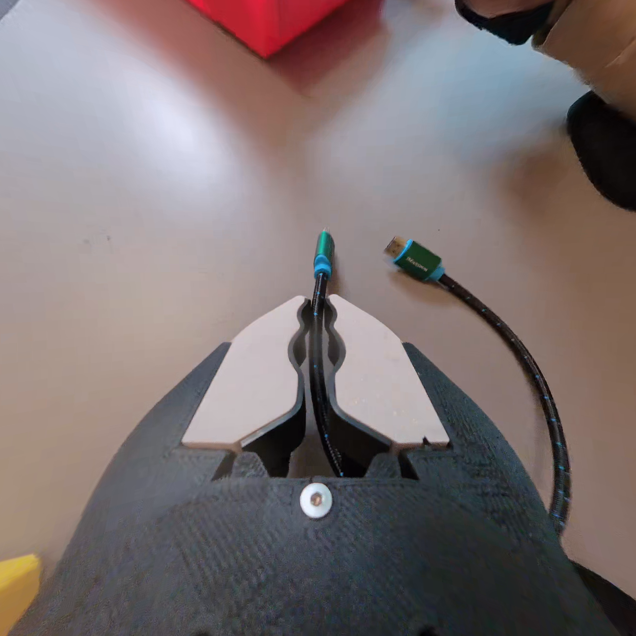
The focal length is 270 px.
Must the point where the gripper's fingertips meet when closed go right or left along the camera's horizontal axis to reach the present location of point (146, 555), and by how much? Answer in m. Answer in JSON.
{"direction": "left", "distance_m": 0.027}

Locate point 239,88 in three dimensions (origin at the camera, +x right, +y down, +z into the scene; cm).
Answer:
(-6.0, -17.7, 20.6)

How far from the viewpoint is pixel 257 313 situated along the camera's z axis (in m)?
0.17

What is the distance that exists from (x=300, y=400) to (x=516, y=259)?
0.22 metres

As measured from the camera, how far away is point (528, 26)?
0.16 metres

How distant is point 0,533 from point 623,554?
34.5 centimetres

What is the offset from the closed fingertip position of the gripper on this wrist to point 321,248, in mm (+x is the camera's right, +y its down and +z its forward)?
(3, -33, 17)

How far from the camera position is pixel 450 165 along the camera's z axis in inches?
8.64

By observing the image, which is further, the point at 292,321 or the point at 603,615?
the point at 292,321

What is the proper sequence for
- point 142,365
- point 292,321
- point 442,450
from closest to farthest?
point 442,450 → point 292,321 → point 142,365

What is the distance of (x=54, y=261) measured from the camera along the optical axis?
15.7 cm

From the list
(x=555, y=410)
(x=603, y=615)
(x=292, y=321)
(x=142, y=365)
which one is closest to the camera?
(x=603, y=615)

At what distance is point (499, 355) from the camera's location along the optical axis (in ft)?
0.61

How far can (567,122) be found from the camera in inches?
9.85

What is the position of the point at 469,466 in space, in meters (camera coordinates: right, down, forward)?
(0.033, 0.033, 0.059)

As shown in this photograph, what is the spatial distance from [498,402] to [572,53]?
0.28 m

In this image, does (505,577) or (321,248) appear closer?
(505,577)

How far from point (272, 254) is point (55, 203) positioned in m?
0.14

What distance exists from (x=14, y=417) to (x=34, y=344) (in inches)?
1.49

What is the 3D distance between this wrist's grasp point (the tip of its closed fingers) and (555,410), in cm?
17.3

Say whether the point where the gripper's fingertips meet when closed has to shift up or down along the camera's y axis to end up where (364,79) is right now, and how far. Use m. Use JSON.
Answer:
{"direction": "up", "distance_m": 0.194}

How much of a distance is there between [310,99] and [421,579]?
0.28 meters

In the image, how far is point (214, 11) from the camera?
0.21 m

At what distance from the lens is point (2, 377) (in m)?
0.14

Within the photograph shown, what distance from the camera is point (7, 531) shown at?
0.13m

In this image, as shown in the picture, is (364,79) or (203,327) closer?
(203,327)

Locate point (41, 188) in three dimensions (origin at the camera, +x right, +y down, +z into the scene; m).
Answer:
(-0.172, -0.081, 0.166)
